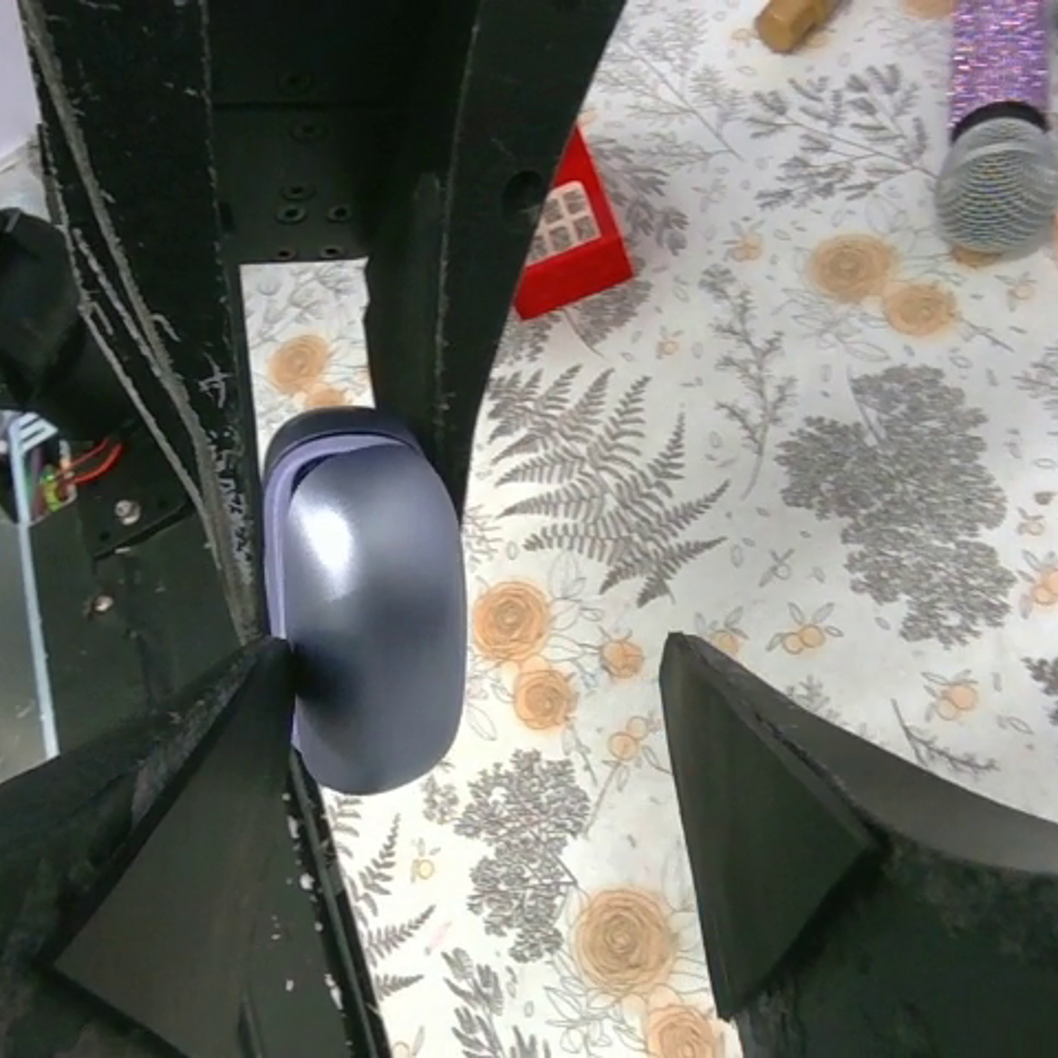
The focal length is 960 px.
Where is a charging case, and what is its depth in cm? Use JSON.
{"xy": [366, 578], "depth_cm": 13.7}
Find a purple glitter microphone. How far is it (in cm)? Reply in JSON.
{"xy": [997, 188], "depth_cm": 40.4}
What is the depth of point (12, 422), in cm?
62.5
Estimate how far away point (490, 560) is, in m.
0.464
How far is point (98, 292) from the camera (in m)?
0.180
